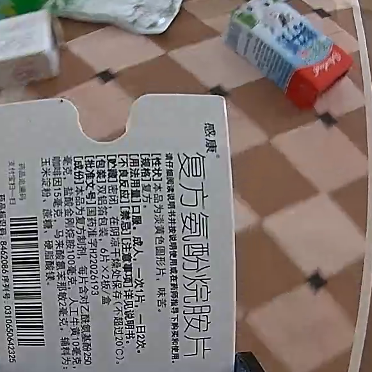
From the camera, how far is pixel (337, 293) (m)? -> 0.240 m.
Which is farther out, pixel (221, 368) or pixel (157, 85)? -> Pixel (157, 85).
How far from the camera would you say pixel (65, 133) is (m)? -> 0.109 m.
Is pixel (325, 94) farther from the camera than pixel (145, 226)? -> Yes.
